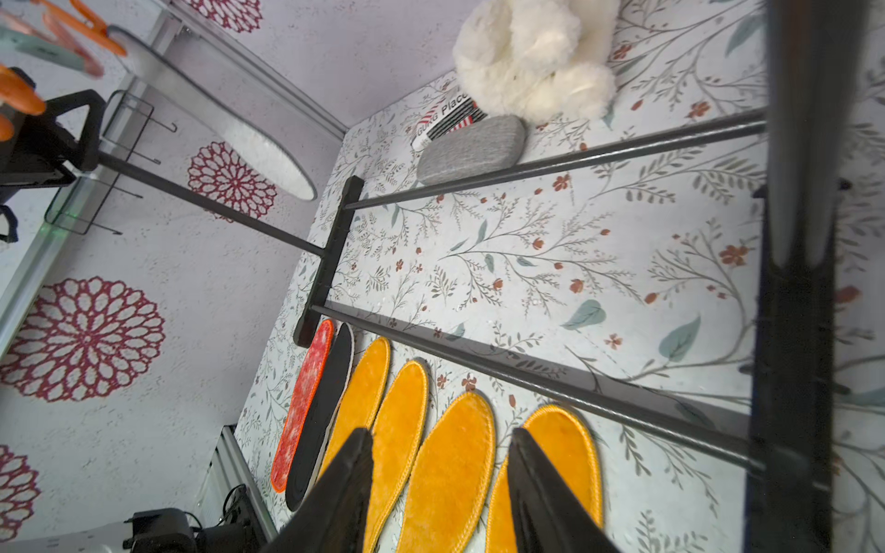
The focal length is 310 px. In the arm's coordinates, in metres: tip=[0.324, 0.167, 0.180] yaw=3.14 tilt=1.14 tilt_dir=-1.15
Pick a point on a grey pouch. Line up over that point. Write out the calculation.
Grey pouch: at (484, 146)
Where the gripper would land: (614, 454)
Error right in the picture ≈ -0.051 m
Error up in the picture ≈ 0.279 m
Picture right, in the arm's axes = (cos(yaw), sin(yaw)) = (cos(3.14), sin(3.14)) = (-1.000, 0.002)
Picture up, in the arm's axes = (-sin(yaw), cos(yaw)) = (-0.002, -1.000)
Move = error right * picture right + error up * picture up = -0.051 * (-1.000, 0.002) + 0.279 * (-0.002, -1.000) = (0.050, -0.279) m
Target = tip + move = (0.324, 0.167) + (0.050, -0.279) = (0.374, -0.112) m
Distance to move = sqrt(0.050^2 + (-0.279)^2) = 0.283 m
Lined up to begin with (within 0.02 m)? 0.283 >= 0.02, so no
